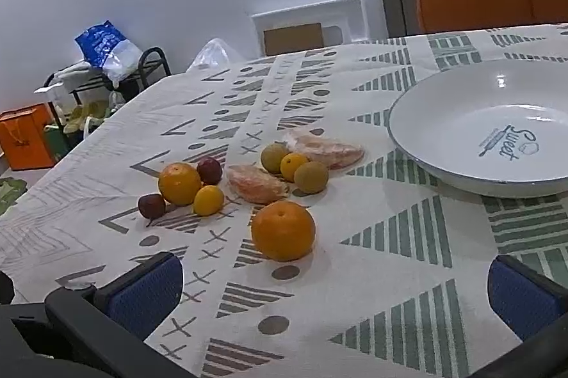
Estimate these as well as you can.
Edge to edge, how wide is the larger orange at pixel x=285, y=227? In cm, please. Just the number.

4.4

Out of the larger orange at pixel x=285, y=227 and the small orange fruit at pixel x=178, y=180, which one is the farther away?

small orange fruit

